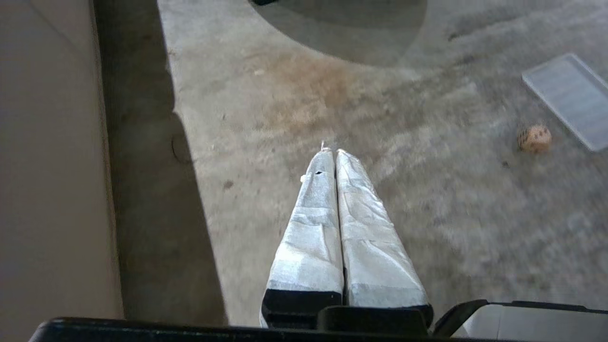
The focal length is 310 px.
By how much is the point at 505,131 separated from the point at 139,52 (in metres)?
1.06

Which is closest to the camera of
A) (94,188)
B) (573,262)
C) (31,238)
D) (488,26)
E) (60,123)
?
(31,238)

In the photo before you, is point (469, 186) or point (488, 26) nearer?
point (469, 186)

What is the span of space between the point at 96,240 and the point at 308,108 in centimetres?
55.9

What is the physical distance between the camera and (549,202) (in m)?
0.71

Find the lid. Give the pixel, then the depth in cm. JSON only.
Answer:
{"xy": [570, 97], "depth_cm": 82.6}

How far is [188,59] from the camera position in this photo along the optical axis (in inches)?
35.60

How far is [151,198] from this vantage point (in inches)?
28.96

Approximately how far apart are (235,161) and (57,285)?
17.44 inches

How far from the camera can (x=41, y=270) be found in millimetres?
373

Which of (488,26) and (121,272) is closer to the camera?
(121,272)

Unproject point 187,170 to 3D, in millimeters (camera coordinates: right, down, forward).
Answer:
(-289, -11, 764)

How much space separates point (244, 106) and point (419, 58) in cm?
52.2

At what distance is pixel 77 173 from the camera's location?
1.653 ft

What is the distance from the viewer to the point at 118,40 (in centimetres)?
94.1

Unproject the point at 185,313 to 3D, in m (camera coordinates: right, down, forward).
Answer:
(-0.247, 0.287, 0.636)

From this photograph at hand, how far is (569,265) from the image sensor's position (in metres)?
0.66

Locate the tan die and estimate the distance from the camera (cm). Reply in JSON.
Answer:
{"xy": [534, 137], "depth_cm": 72.8}

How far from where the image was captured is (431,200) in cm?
72.3
